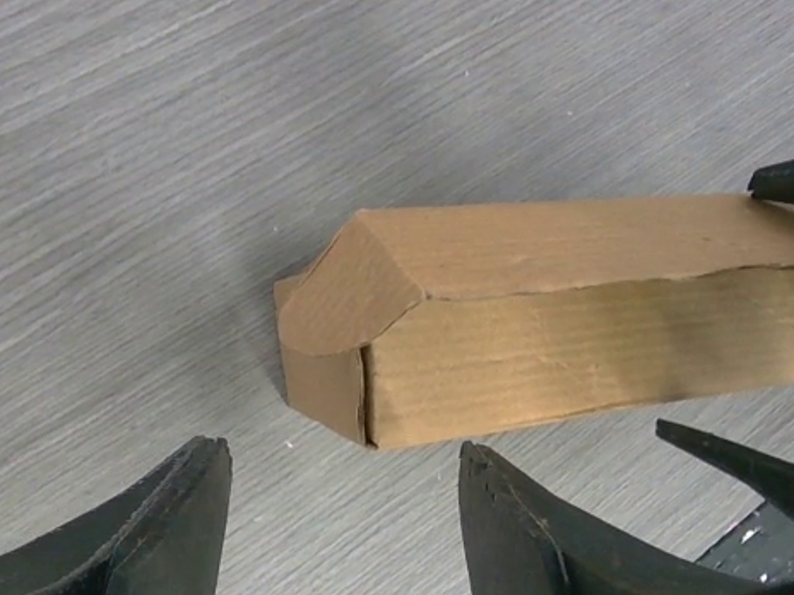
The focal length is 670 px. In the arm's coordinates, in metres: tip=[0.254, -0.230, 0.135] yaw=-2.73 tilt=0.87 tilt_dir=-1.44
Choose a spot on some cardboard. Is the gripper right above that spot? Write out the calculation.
Cardboard: pixel (468, 320)
Where the gripper would land: (246, 403)
Gap right in the image ≈ 0.046 m
Gap up in the image ≈ 0.030 m
Image right, in the arm's axes = (cos(yaw), sin(yaw)) = (cos(-2.73), sin(-2.73)) = (-0.916, -0.400)
Image up, in the arm's axes = (-sin(yaw), cos(yaw)) = (0.400, -0.916)
Move = gap right * image right + gap up * image up = 0.046 * (-0.916, -0.400) + 0.030 * (0.400, -0.916) = (-0.030, -0.046) m
Goal = tip + move = (0.254, -0.230) + (-0.030, -0.046) = (0.224, -0.276) m
Length of the move = sqrt((-0.030)^2 + (-0.046)^2) = 0.055 m
Lined up (within 0.02 m)? 0.055 >= 0.02, so no
